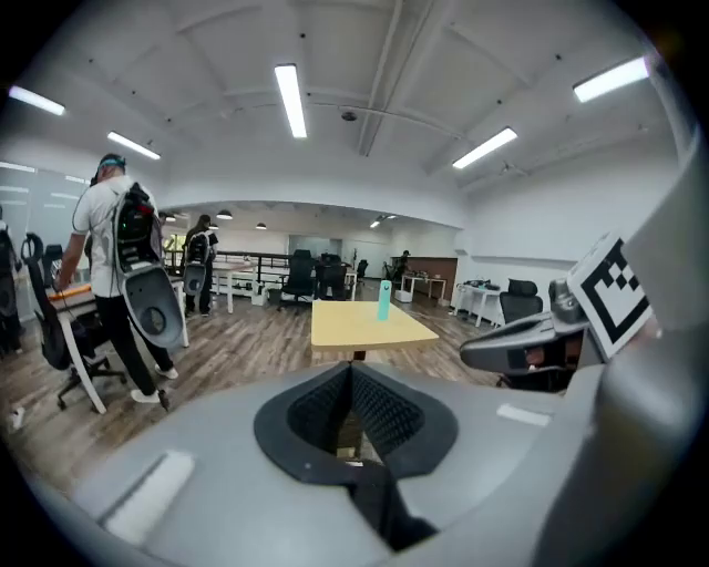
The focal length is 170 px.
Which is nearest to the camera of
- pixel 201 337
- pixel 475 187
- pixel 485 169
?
pixel 201 337

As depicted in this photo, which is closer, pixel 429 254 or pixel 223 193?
pixel 223 193

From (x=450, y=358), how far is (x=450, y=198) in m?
3.73

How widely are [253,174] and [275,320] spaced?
3.13m

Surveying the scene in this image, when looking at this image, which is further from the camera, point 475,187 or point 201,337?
point 475,187

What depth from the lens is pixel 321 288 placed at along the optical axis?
104.60 inches

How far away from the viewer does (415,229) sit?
5590 millimetres

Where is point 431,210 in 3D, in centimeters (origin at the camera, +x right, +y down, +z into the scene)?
(192.8, -167.2, 357.2)

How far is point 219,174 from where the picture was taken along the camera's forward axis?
283.7cm

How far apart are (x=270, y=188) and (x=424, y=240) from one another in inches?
198.11

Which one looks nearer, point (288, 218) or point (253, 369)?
point (253, 369)

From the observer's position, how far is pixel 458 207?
11.903 ft

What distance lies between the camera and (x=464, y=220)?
3701 mm

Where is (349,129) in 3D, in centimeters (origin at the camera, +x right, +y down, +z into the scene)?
(-1.5, -295.6, 257.4)

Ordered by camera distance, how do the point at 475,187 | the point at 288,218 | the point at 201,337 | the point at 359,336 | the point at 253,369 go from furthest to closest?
the point at 288,218
the point at 475,187
the point at 201,337
the point at 253,369
the point at 359,336

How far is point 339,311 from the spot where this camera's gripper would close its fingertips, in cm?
92.5

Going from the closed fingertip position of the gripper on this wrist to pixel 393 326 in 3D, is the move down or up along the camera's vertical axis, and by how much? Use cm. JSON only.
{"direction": "down", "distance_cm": 18.7}

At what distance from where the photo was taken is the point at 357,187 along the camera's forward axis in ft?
10.87

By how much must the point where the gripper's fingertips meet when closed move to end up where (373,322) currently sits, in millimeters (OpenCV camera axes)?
(119, 172, 770)

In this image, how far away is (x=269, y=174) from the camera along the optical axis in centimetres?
302.5

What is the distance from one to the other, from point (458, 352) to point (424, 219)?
294.1 cm

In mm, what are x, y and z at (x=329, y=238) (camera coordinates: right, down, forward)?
(-699, -1435, 5502)

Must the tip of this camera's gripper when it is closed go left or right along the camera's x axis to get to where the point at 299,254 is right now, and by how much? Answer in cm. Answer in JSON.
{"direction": "left", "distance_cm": 102.5}

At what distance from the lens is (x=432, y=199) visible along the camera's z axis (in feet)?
11.59

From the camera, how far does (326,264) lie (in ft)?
8.09

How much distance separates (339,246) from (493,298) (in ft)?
15.32

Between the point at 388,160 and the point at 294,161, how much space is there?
2095mm
